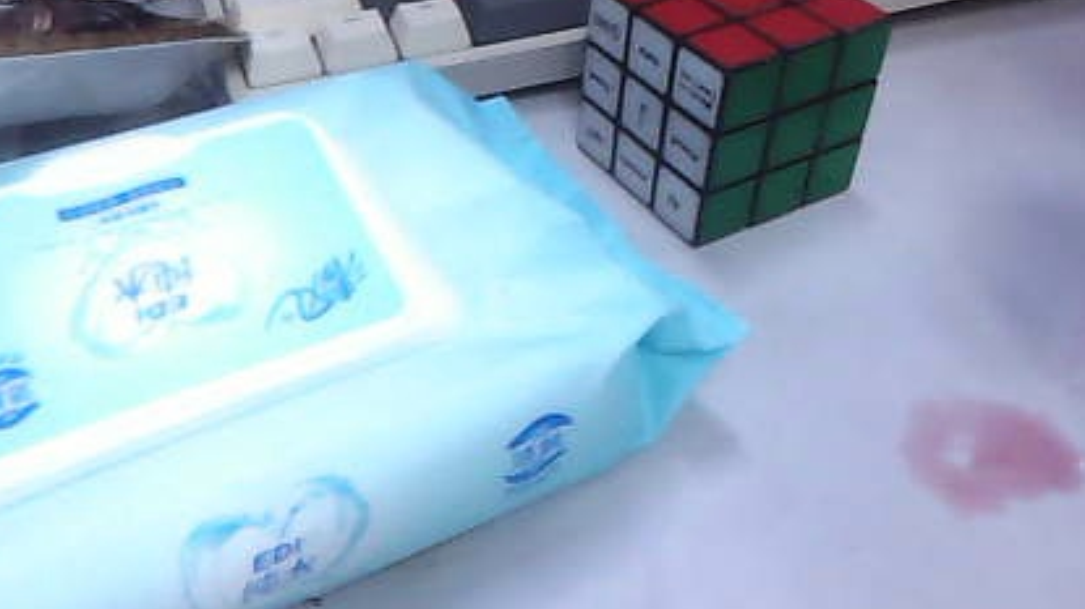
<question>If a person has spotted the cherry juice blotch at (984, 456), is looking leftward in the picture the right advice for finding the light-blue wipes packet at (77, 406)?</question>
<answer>Yes</answer>
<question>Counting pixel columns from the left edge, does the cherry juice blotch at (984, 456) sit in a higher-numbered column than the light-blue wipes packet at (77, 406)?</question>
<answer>Yes</answer>
